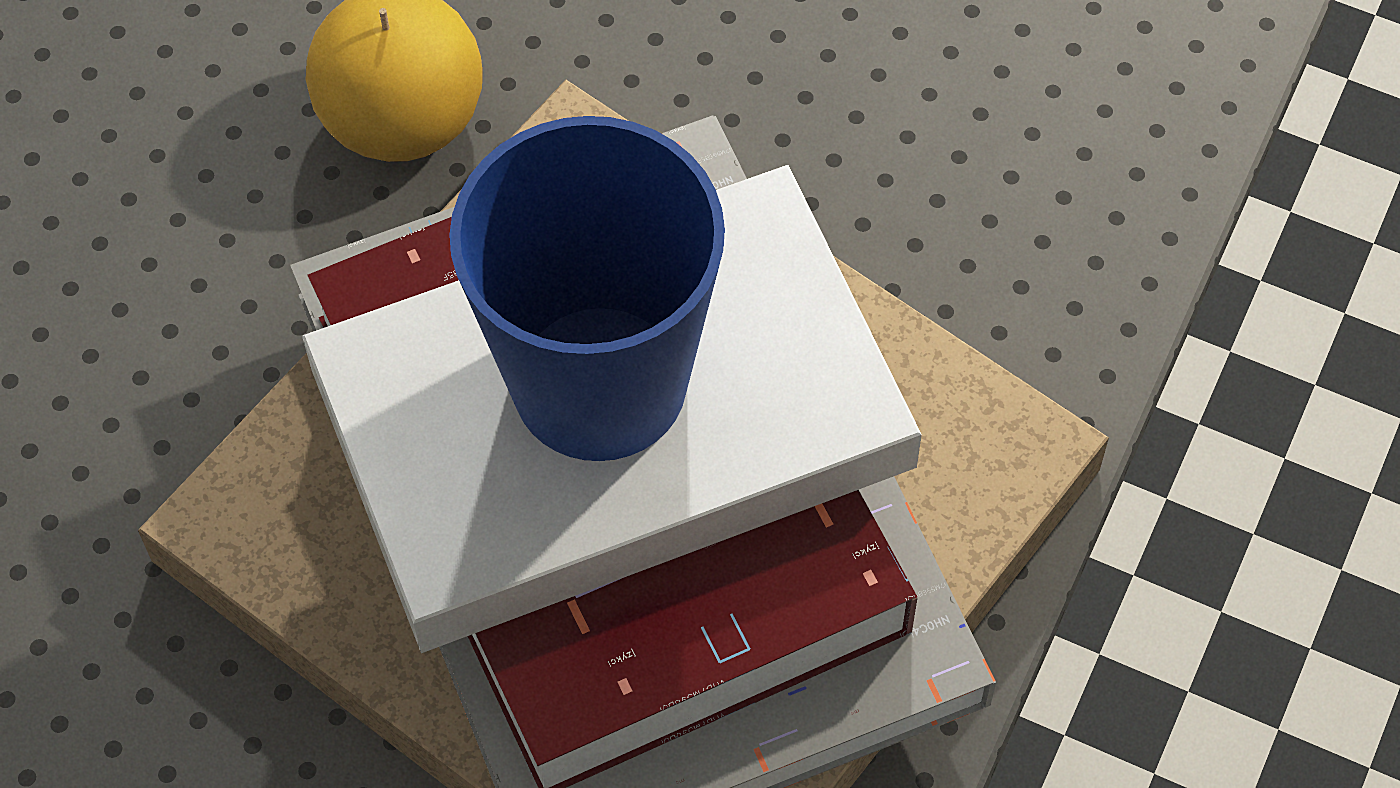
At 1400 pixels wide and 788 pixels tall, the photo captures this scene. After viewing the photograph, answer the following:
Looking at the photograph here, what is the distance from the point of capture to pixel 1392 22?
189.2 cm

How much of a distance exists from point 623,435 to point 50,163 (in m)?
0.303

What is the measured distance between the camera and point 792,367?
0.859 m

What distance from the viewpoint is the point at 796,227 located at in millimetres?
882

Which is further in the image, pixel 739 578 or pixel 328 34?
pixel 328 34

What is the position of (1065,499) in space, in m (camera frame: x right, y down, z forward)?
(0.123, 0.035, 0.932)

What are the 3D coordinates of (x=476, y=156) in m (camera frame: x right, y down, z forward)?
(-0.082, -0.087, 1.017)

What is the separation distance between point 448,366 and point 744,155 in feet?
0.651

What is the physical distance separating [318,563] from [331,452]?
4.1cm

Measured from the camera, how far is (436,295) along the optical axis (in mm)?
872

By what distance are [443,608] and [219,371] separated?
19.3 cm

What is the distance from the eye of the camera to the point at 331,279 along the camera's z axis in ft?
2.964

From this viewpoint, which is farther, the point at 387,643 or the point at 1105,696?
the point at 1105,696

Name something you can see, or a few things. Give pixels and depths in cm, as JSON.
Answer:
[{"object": "cup", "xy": [590, 275], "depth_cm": 85.0}]

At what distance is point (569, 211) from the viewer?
0.823m

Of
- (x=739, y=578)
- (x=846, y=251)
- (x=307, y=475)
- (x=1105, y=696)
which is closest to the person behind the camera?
(x=739, y=578)

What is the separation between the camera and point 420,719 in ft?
2.916

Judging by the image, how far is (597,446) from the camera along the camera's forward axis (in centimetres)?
83.2
